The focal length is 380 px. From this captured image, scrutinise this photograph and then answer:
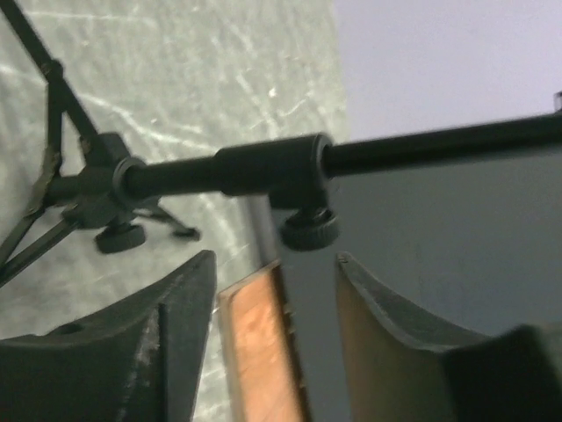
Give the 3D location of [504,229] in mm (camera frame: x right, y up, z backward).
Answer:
(204, -17, -341)

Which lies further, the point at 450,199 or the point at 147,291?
the point at 450,199

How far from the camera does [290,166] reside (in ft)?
0.39

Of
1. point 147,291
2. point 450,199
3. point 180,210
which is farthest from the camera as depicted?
point 450,199

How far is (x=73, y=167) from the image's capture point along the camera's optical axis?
0.698 ft

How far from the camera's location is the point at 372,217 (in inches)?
13.52

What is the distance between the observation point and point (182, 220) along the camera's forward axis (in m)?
0.29

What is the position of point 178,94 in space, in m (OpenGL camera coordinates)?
(-0.078, 0.089, -0.290)

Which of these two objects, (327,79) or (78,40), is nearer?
(78,40)

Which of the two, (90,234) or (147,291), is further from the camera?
(90,234)

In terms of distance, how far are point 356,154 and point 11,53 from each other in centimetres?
18.1

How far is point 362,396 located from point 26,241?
17.8 cm

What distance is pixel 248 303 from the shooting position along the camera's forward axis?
1.116ft

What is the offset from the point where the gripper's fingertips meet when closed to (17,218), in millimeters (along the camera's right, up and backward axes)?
(-125, 14, -36)

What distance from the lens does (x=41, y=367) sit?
0.157ft

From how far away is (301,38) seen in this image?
20.08 inches

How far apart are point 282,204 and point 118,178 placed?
72 millimetres

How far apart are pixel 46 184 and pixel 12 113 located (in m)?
0.04

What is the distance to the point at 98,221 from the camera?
154 mm

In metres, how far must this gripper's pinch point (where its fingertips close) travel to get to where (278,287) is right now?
0.24

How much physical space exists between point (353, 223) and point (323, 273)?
2.20 inches

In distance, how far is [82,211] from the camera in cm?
15.0

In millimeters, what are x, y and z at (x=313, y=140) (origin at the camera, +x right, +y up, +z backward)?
(10, 22, -117)

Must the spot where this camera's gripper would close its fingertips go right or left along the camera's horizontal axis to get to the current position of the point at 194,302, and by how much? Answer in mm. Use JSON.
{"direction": "left", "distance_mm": 23}

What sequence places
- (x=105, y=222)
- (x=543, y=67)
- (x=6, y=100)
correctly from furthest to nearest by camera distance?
(x=543, y=67)
(x=6, y=100)
(x=105, y=222)

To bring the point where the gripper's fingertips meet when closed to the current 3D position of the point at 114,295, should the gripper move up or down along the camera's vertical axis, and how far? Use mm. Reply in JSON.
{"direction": "down", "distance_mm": 33}

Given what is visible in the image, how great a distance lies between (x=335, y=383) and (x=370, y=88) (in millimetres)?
471
